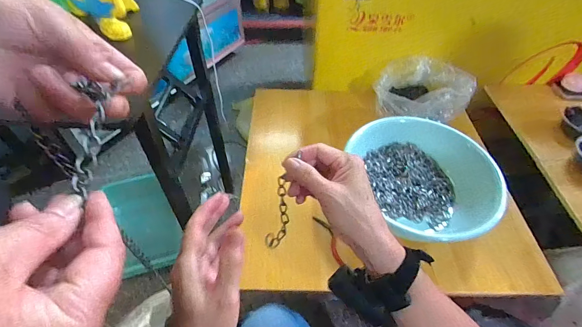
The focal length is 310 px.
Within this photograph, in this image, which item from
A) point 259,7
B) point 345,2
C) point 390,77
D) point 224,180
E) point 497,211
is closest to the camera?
point 497,211

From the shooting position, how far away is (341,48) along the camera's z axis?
835mm

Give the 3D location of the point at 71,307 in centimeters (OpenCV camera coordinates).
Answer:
(-9.2, 6.1, 13.1)

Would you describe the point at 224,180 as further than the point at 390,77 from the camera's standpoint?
Yes

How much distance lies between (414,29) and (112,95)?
0.801m

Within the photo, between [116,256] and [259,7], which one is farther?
[259,7]

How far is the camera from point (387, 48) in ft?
2.776

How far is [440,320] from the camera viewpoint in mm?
316

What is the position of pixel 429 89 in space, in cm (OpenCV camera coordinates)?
(37.5, -20.1, 84.7)

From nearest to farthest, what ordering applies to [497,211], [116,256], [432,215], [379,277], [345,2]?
[116,256] < [379,277] < [497,211] < [432,215] < [345,2]

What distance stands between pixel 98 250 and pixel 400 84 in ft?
2.861

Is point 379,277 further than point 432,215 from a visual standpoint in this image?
No

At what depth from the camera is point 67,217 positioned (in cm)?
15.9

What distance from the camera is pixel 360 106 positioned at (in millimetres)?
869

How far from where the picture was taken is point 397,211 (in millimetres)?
653

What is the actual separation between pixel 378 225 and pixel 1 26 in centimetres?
31.9

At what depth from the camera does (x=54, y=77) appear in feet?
0.671

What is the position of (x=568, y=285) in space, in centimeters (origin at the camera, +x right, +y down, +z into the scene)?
(56.4, 24.8, 63.6)

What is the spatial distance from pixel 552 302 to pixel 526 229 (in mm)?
160

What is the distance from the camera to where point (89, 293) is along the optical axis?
13.8 cm

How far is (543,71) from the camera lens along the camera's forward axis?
0.930 m

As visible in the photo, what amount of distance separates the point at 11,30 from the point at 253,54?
185.0cm

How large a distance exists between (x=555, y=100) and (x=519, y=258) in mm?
606
